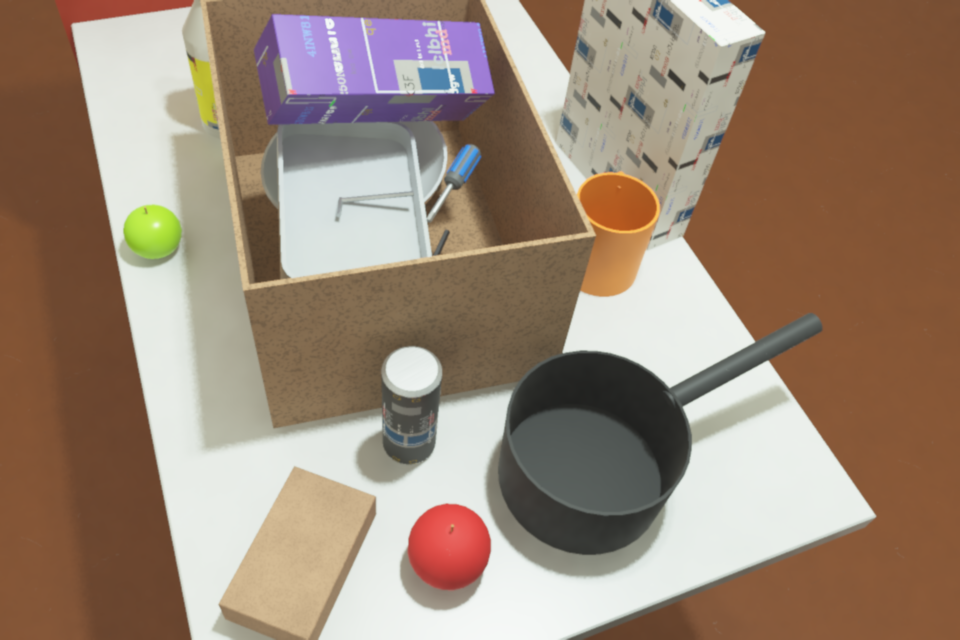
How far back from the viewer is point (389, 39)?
2.696 feet

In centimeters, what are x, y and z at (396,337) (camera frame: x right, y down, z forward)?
(-7.6, 1.6, 78.5)

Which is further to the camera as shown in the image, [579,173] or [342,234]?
[579,173]

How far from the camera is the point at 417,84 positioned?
32.56 inches

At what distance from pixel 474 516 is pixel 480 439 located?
0.125 meters

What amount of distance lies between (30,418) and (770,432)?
1269mm

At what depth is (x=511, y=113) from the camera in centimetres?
90.3

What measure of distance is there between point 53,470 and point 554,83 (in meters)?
1.056

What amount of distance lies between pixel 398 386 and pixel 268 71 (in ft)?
1.058

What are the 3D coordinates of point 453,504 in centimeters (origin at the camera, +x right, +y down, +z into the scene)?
(-2.3, 16.4, 75.9)

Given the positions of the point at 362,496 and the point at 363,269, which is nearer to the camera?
the point at 363,269

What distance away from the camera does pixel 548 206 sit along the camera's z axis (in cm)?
83.8

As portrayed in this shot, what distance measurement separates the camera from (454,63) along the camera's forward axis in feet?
2.794

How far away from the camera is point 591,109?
1037 mm

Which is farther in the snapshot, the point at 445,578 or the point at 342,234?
the point at 342,234

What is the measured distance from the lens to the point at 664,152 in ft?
3.085

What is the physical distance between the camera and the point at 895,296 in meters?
1.872

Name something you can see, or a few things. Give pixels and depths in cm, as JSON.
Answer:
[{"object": "tray", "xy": [348, 172], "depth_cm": 86.8}, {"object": "box", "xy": [656, 95], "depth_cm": 91.8}]
